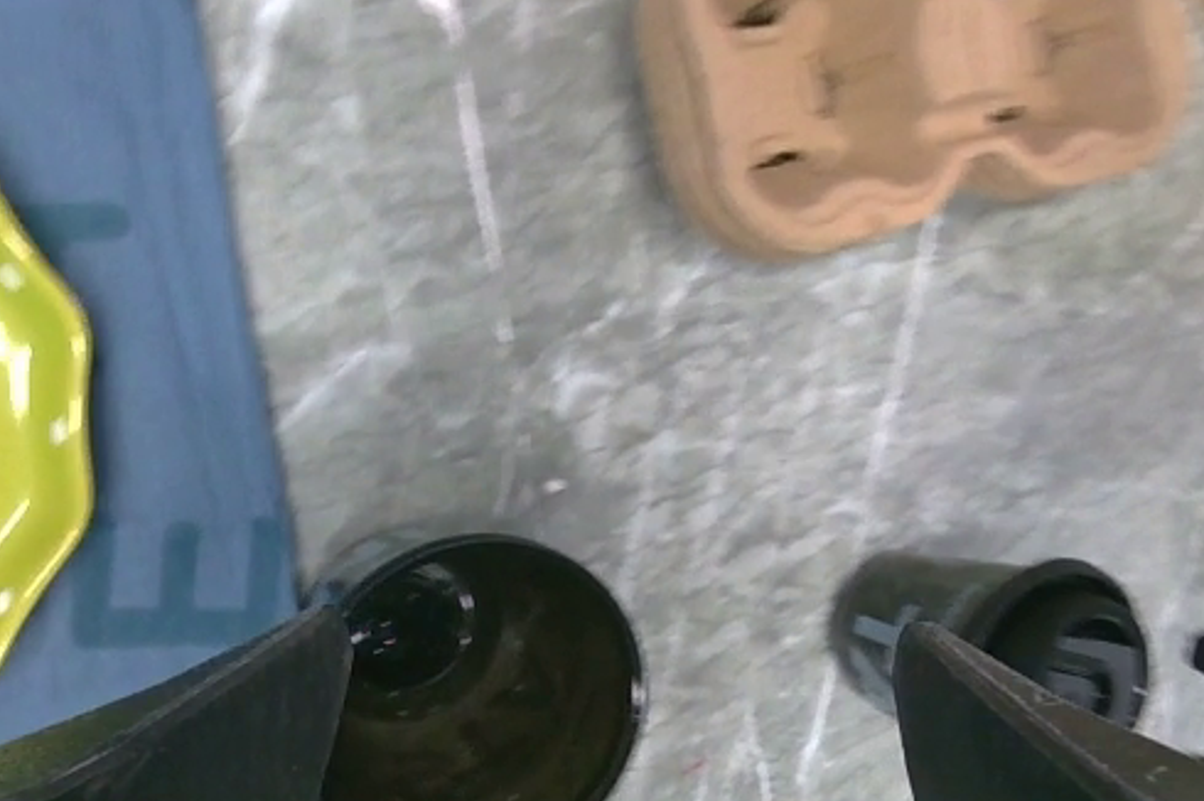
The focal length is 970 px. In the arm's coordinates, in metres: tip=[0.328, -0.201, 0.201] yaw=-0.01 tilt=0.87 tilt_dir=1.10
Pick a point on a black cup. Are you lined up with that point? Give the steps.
Black cup: at (1055, 617)
Spot straight below the gripper: (451, 553)
Gap right in the picture: about 0.199 m
Gap up in the picture: about -0.032 m
Picture right, in the arm's axes = (cos(yaw), sin(yaw)) = (cos(-0.01), sin(-0.01)) = (1.000, -0.010)
Picture up, in the arm's axes = (-sin(yaw), cos(yaw)) = (0.010, 1.000)
Move = gap right * picture right + gap up * picture up = 0.199 * (1.000, -0.010) + (-0.032) * (0.010, 1.000) = (0.199, -0.034) m
New position = tip + move = (0.328, -0.201) + (0.199, -0.034) = (0.527, -0.235) m
Length of the move = sqrt(0.199^2 + (-0.034)^2) = 0.202 m
Lined up (within 0.02 m)? 0.202 >= 0.02, so no
